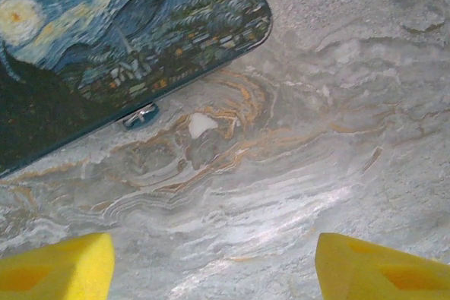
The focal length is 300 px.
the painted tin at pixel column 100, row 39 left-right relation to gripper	Left
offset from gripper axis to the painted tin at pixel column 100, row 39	Left by 5.4 cm, up by 5.3 cm
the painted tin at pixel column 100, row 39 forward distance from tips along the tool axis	7.7 cm
